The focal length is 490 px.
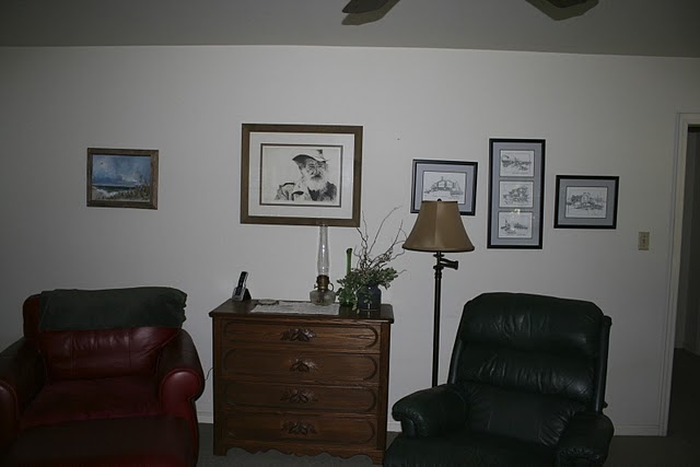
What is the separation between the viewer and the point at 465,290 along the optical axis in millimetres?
3225

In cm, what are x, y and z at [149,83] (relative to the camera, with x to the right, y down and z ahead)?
(-132, -98, 320)

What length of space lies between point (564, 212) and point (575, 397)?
4.20ft

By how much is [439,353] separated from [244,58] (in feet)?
7.57

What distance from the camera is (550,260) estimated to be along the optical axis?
320 centimetres

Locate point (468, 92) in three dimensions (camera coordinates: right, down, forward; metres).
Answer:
(0.77, -0.91, 3.15)

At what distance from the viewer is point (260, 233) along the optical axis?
127 inches

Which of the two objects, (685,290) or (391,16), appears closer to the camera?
(391,16)

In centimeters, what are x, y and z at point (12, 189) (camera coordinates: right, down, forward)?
(-227, -29, 328)

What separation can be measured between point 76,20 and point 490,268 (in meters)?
2.90

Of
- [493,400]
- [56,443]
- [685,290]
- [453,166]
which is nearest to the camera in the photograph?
[56,443]

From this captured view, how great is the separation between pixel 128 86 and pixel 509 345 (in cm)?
284

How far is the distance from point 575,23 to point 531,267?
1.48 meters

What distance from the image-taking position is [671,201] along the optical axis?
3180 mm

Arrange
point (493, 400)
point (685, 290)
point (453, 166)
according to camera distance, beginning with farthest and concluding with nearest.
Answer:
point (685, 290) → point (453, 166) → point (493, 400)

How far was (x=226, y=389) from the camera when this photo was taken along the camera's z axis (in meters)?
2.82

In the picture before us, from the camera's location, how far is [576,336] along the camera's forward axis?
2412mm

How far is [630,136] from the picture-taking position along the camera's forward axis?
315 cm

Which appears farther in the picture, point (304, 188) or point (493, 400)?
point (304, 188)

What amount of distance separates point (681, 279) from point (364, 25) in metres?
4.65

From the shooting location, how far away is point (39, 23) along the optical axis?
2816 mm

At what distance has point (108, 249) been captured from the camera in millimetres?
3271

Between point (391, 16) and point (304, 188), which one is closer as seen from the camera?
point (391, 16)
